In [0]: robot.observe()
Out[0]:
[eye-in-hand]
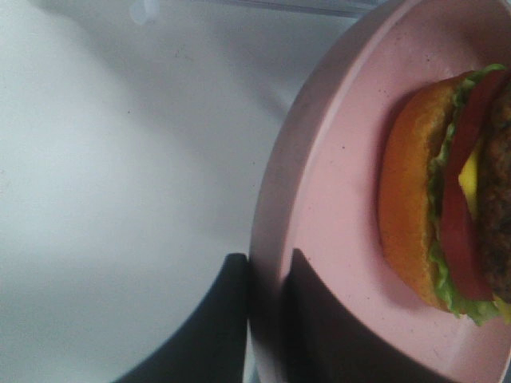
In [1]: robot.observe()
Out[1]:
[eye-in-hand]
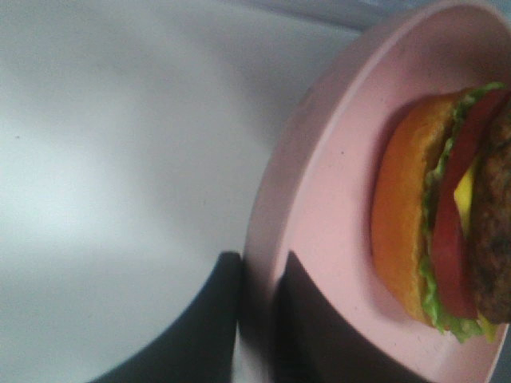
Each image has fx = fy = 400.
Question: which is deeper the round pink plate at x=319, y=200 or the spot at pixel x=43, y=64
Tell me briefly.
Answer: The spot at pixel x=43, y=64, by depth.

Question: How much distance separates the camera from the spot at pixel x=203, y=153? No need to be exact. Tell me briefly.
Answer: Roughly 23 cm from the viewpoint.

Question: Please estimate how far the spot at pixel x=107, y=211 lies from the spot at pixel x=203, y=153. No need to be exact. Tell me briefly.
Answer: Roughly 6 cm in a straight line.

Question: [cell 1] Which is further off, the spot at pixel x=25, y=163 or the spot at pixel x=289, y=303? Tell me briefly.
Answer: the spot at pixel x=25, y=163

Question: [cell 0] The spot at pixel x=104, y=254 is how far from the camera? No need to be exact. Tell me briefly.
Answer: Roughly 22 cm from the viewpoint.

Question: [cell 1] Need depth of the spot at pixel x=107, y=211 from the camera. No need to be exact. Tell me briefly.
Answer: Roughly 20 cm from the viewpoint.

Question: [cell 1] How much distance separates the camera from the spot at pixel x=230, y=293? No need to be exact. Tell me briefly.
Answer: Roughly 9 cm from the viewpoint.

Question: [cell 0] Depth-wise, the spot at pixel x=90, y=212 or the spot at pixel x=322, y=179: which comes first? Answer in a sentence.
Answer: I'd say the spot at pixel x=322, y=179.

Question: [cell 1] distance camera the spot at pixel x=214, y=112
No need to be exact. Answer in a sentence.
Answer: The camera is 23 cm from the spot at pixel x=214, y=112.

